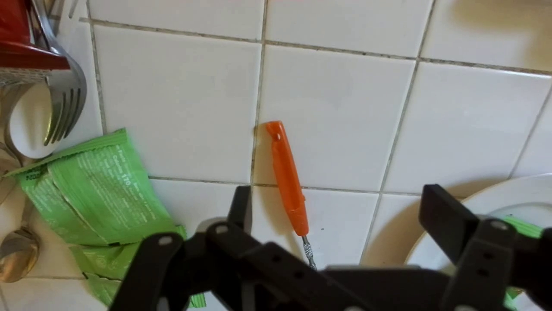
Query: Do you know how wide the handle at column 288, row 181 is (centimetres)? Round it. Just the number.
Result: 2
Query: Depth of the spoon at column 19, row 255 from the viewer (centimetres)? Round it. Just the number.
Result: 27
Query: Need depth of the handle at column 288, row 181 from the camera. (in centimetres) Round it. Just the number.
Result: 25
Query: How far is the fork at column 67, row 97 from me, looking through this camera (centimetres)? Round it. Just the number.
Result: 21
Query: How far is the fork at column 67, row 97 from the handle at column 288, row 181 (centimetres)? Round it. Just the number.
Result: 17
